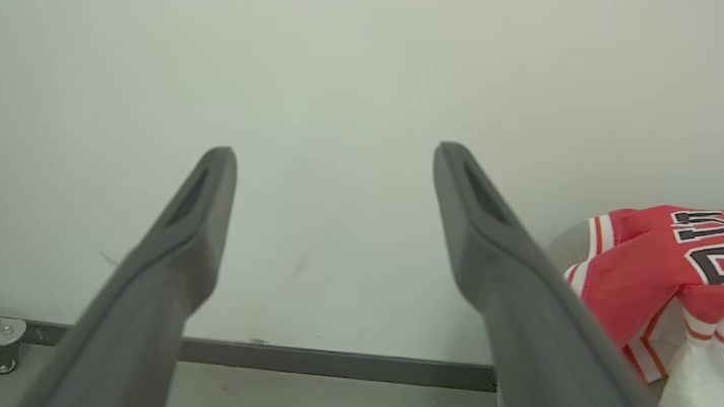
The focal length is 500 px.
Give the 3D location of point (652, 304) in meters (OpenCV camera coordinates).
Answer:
(0.150, 0.051, 0.281)

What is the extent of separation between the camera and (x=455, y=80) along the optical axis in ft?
1.540

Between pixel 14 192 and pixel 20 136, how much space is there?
0.088m

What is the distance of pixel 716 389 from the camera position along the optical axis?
269 millimetres

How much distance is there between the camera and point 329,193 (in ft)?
1.802

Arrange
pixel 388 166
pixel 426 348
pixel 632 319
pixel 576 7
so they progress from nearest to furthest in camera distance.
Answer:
pixel 632 319 → pixel 576 7 → pixel 388 166 → pixel 426 348

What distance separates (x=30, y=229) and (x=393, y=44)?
1.737 ft

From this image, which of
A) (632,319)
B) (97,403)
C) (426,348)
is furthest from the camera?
(426,348)

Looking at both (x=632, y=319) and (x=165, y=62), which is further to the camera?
(x=165, y=62)

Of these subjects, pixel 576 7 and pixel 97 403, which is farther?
pixel 576 7

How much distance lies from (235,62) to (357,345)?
0.393m

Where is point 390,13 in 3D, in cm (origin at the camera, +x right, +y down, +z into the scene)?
(2.7, -17.2, 44.0)

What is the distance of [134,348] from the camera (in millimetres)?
67

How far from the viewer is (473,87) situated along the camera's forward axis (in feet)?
1.546

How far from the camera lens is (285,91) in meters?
0.489

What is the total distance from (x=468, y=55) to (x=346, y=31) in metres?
0.114

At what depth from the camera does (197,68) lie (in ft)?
1.584

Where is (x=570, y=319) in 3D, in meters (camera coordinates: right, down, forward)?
(0.028, 0.016, 0.074)

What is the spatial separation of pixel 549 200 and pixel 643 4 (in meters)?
0.199

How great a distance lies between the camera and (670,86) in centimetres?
45.6

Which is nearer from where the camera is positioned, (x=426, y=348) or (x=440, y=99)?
(x=440, y=99)

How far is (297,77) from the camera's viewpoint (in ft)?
1.573

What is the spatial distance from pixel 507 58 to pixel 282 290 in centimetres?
37.7
